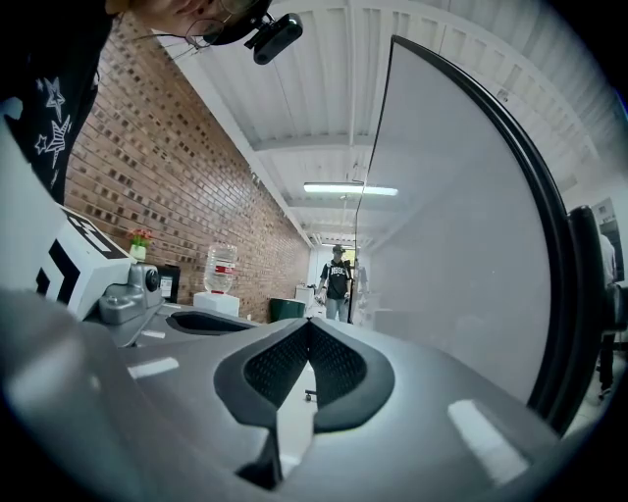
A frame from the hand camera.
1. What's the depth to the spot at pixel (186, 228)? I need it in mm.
Approx. 883mm.
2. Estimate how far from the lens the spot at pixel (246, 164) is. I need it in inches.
Approx. 58.0in.
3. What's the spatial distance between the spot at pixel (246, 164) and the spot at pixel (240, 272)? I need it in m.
Approx. 1.238m.
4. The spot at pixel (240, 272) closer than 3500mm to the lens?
Yes.
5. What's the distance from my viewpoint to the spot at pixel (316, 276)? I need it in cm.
Approx. 430.9cm.
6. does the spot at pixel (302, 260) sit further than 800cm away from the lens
No.
